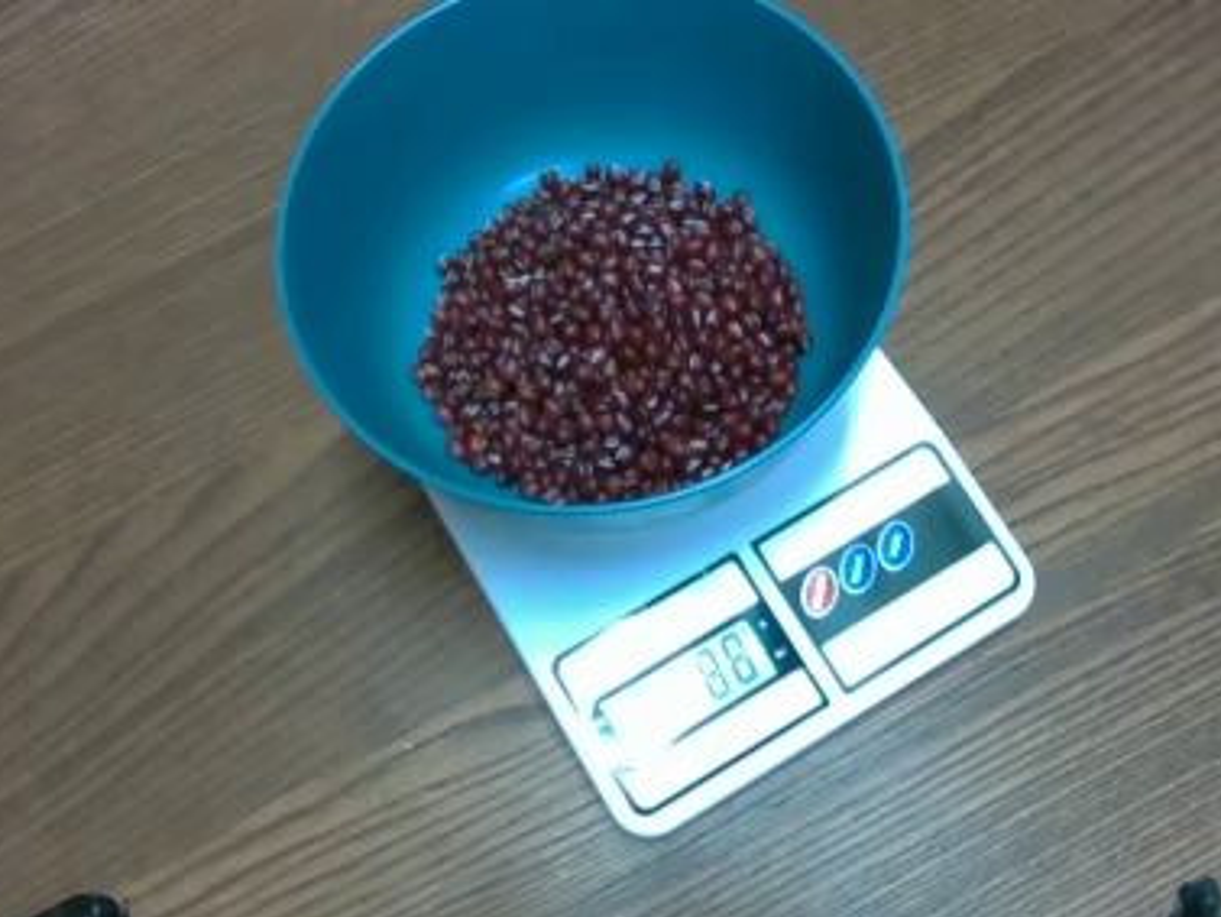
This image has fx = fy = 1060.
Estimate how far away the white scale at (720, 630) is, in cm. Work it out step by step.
True span ≈ 15.2 cm
Edge pixels: (531, 676), (943, 436)
Span in the image = sqrt((943 - 531)^2 + (676 - 436)^2) = 477 px
Depth = focal length * true span / span in the image = 1060 * 15.2 / 477 = 33.8 cm
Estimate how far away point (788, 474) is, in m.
0.336
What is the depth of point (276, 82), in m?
0.424
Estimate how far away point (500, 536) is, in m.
0.337
